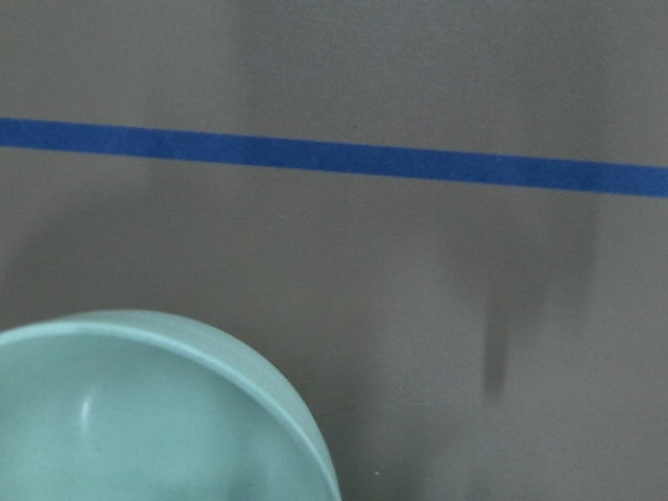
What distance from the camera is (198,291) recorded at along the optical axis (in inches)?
6.96

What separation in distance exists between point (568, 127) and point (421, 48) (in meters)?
0.055

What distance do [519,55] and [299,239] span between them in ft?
0.309

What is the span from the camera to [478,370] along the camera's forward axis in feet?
0.582

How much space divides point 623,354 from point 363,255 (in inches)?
3.96

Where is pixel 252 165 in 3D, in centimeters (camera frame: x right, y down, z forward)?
(-2.8, -2.9, 16.6)

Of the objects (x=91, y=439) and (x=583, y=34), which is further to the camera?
(x=91, y=439)

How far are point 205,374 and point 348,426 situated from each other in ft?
0.190

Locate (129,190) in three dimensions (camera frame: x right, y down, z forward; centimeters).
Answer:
(-7.2, -2.1, 17.0)

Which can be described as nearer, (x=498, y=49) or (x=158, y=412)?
(x=498, y=49)

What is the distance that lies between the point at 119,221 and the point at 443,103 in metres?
0.120

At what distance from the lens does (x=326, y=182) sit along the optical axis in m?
0.166

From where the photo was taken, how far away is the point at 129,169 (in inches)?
6.64

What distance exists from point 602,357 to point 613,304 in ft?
0.067

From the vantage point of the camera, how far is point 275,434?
17.7 centimetres

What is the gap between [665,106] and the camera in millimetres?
155

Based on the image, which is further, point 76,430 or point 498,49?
point 76,430

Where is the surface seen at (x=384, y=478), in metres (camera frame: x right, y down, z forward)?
(0.020, 0.090, 0.189)

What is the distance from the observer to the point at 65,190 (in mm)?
172

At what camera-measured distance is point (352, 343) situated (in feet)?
0.584

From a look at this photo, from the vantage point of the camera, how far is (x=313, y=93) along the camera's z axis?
160 millimetres
